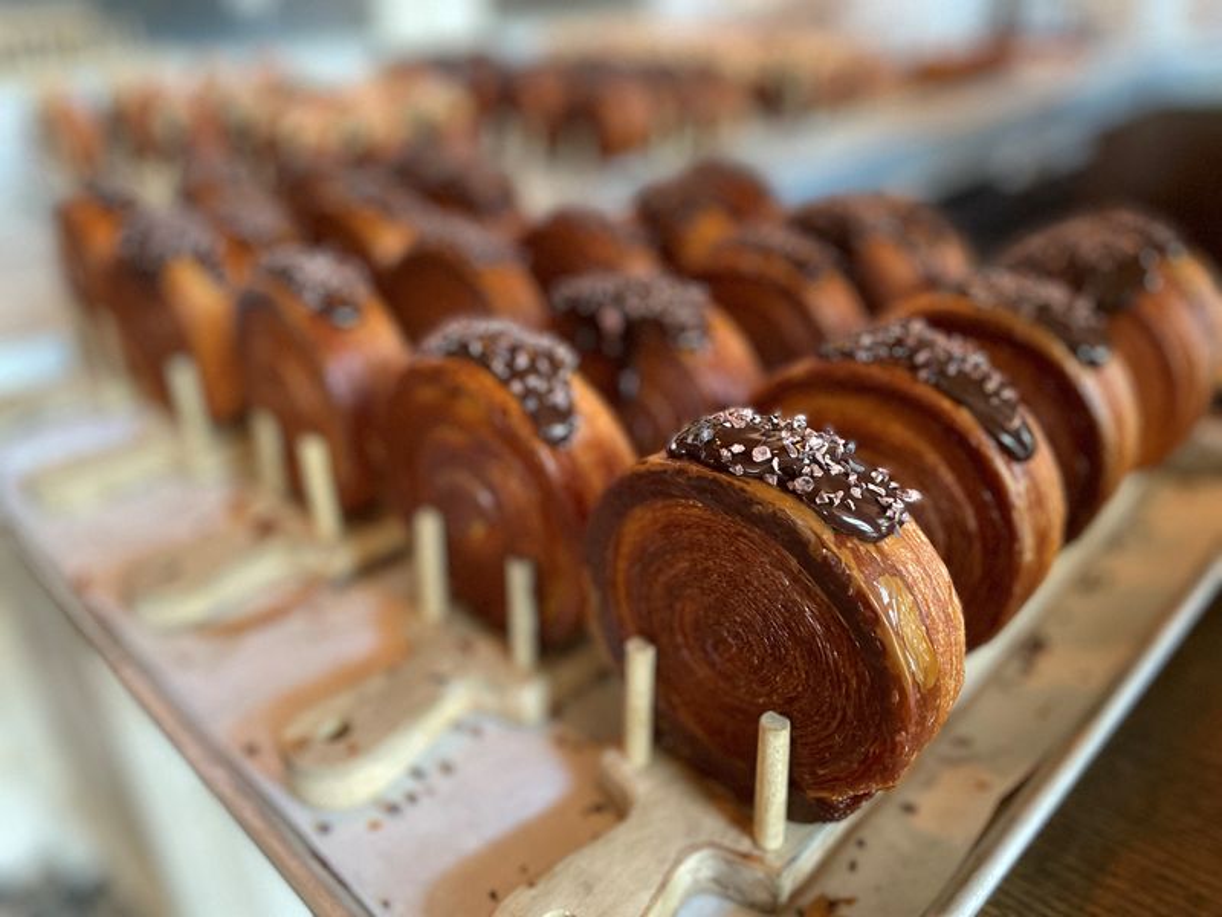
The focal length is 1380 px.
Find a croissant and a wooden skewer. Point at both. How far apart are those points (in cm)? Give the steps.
Croissant: pixel (779, 604), depth ≈ 36.0 cm
Wooden skewer: pixel (772, 780), depth ≈ 37.0 cm
Difference in the image plane ≈ 4.8 cm
Depth difference = 37.0 − 36.0 = 1.0 cm
Straight-line distance = √(difference in the image plane² + depth difference²) = √(4.8² + 1.0²) = 4.9 cm
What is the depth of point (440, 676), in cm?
45.6
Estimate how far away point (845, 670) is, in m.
0.353
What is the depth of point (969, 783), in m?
0.418
